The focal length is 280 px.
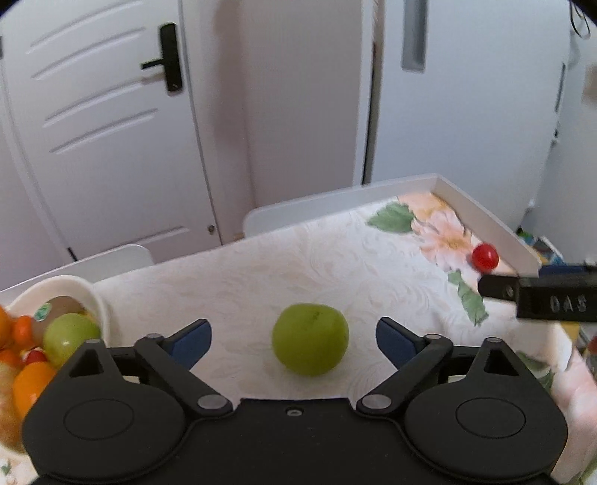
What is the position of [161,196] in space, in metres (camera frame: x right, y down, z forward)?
(-0.583, -0.265, 1.084)

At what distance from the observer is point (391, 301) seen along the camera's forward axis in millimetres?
240

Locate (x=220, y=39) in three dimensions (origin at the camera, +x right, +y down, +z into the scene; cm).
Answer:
(-27.6, -79.3, 75.2)

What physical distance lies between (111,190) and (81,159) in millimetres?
199

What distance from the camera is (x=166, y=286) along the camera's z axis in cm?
25.5

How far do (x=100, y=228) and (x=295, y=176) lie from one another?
3.217ft

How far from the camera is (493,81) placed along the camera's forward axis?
0.357 meters

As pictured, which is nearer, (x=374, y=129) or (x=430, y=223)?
(x=430, y=223)

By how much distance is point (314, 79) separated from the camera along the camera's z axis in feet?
1.314

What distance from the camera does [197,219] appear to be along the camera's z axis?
1.233m

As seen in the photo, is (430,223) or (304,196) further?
(304,196)

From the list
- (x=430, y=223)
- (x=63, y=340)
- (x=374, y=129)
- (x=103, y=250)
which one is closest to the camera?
(x=63, y=340)

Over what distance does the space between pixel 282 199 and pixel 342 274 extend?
0.597 m

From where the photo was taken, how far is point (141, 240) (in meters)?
1.178

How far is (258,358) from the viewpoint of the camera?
0.204 meters

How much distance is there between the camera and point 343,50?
0.295 meters

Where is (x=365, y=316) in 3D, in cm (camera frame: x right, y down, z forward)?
(5.9, 5.0, 23.0)

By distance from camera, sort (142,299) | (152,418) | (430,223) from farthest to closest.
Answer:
(430,223) > (142,299) > (152,418)

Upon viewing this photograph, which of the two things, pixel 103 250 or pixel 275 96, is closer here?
pixel 275 96

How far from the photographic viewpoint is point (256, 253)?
0.940ft

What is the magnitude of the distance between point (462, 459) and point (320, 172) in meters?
0.506

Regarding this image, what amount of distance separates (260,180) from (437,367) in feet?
3.406

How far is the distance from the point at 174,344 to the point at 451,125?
516mm
